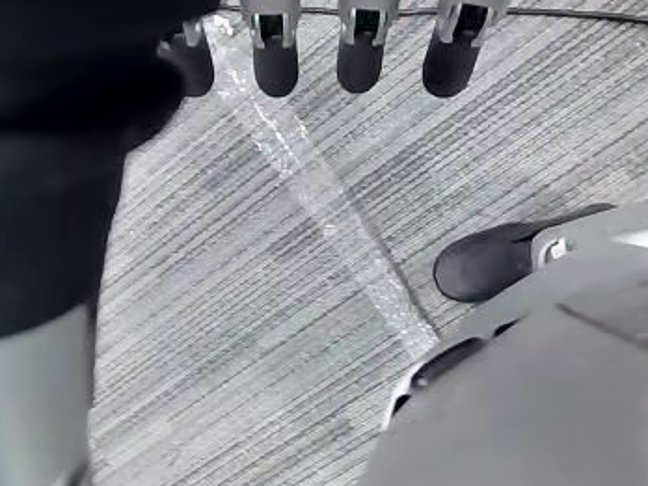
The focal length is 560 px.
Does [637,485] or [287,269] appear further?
[287,269]

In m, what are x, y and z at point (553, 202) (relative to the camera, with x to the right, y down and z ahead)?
(0.224, -0.042, 0.581)

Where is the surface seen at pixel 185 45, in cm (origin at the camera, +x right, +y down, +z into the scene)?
(-4.0, -5.7, 15.5)

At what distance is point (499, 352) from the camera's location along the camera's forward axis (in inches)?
6.35

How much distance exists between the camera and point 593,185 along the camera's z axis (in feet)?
1.883

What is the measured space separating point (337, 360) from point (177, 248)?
0.736 feet

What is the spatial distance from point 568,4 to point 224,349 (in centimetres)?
50.9

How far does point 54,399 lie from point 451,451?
9.2 cm

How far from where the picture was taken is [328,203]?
0.620m

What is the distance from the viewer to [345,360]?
632 mm

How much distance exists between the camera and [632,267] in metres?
0.214

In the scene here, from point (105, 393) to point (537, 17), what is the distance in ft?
2.108

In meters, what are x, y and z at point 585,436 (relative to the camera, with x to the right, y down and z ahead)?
(0.048, 0.036, 0.114)

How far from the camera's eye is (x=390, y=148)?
603mm

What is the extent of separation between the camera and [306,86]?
2.006 ft

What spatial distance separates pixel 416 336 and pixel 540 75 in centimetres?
29.2

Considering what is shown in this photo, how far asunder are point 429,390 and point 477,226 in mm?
442

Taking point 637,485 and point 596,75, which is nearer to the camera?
point 637,485

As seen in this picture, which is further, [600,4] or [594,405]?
[600,4]

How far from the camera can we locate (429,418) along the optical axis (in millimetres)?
150

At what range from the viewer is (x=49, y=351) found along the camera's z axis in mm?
61
